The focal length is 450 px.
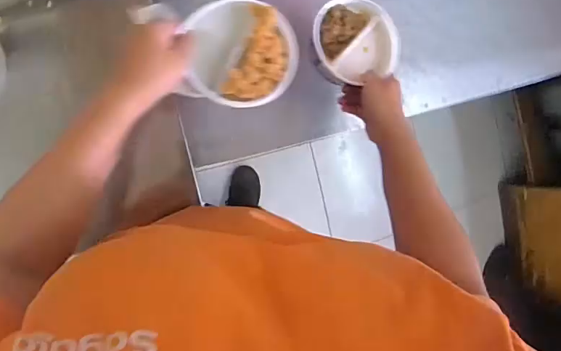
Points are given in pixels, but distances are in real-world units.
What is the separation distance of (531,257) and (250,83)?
153.0 centimetres

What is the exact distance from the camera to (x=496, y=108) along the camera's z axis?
1598 mm

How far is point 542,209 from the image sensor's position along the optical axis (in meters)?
1.461

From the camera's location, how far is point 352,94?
62.3cm

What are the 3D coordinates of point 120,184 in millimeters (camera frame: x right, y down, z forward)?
(-257, 17, 692)

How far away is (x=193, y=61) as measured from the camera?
472 millimetres

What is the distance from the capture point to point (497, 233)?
1736 millimetres

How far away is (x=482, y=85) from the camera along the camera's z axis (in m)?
0.795

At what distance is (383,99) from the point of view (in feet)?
1.835

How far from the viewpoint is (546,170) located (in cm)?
174.1

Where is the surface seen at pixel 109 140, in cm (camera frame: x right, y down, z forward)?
(-16.4, -3.2, 40.9)

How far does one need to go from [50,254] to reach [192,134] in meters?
0.361

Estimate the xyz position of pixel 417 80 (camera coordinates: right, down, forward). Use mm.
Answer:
(246, -157, 750)

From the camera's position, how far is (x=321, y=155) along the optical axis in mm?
1512
